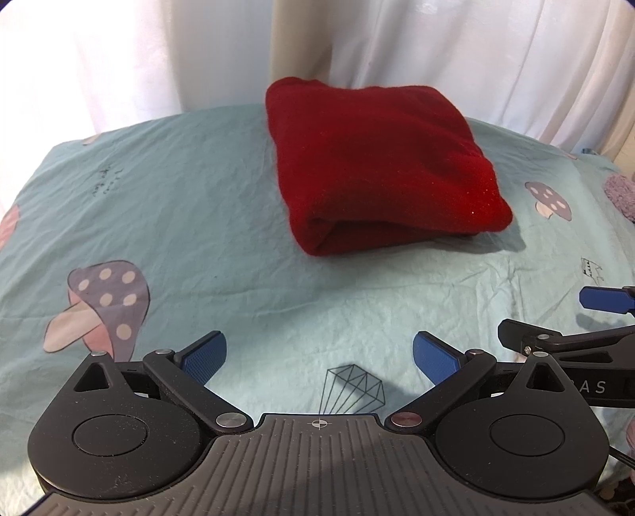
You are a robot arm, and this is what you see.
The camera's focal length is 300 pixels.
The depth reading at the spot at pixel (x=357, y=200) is 226 millimeters.
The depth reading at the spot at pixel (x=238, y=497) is 39 millimeters.
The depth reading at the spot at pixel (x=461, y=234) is 293 millimeters.
